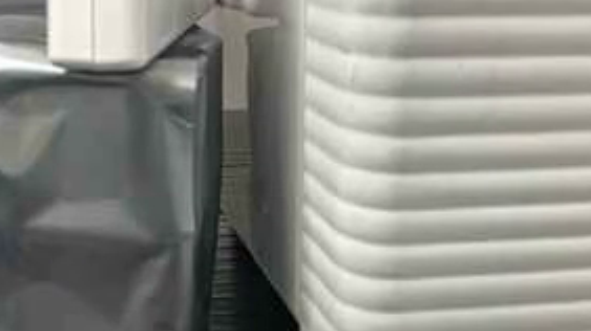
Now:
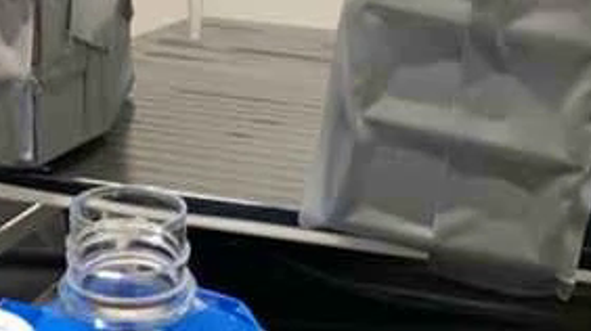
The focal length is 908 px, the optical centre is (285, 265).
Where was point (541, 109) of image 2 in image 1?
[99, 321]
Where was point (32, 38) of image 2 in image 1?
out of view
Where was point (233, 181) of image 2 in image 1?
out of view
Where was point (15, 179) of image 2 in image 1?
out of view
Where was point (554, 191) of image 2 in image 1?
out of view
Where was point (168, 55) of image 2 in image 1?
out of view
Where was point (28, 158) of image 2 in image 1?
out of view
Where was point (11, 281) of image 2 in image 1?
out of view
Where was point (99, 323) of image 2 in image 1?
out of view
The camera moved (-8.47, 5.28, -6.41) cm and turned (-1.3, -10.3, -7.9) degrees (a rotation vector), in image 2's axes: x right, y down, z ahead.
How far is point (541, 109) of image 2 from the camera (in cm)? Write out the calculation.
Match in image 1: (99, 321)
Lens distortion: small
Corrected for the turn = (99, 321) rotated by (1.3, 10.3, 7.9) degrees = (260, 285)
Shift in x = 260 - 541 = -281 px
Pixels from centre = 260 - 285 = -25 px
Depth = (focal length * move right - pixels from centre * move ahead) / shift = (908 * (-8.47) - (-25) * (-6.41)) / (-281) = (-7690.76 - 160.25) / (-281) = -7851.01 / (-281) = 27.9 cm
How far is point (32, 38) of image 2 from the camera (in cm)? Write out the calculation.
Match in image 1: out of view, so can't triangulate
Estimated depth ~ 33.6 cm
